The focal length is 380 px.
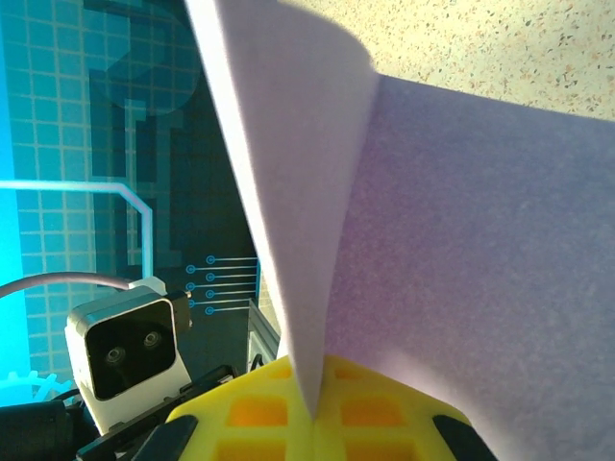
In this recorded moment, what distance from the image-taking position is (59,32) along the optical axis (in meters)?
0.585

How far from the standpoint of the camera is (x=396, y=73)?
1.146 feet

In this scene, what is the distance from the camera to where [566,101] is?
0.211 metres

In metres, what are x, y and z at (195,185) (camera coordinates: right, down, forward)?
(-0.215, -0.092, 0.714)

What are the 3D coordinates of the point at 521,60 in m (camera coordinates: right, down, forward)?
(0.134, -0.110, 0.235)

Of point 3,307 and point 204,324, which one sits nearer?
point 3,307

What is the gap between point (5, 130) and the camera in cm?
58.5

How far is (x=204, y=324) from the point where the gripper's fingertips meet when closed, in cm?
73.5

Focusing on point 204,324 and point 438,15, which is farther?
point 204,324

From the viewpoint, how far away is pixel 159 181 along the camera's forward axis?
2.256ft

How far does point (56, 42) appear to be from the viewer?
586 millimetres

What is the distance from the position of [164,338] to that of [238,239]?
0.580 m

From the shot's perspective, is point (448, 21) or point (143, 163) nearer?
point (448, 21)

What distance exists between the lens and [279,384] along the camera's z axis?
73 millimetres

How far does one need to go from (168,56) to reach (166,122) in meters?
0.112

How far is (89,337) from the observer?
0.164 m

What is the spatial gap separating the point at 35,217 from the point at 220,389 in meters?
0.709

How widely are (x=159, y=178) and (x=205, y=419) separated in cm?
69.0

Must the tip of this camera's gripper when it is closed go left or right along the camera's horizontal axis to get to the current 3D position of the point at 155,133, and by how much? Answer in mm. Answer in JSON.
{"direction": "left", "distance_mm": 276}

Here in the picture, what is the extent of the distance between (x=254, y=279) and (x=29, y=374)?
0.429 metres

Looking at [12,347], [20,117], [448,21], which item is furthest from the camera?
[12,347]

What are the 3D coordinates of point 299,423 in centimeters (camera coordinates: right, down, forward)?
(-0.2, 3.1, 6.1)

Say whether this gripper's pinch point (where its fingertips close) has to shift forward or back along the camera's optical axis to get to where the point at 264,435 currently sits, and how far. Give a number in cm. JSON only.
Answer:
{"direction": "back", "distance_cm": 3.5}

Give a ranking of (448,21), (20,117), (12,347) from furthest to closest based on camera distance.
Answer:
(12,347), (20,117), (448,21)

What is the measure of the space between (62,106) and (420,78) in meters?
0.579

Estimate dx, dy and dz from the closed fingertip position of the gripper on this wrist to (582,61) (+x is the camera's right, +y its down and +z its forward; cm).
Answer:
(14.8, -12.9, 11.0)

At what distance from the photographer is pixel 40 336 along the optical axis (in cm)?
64.9
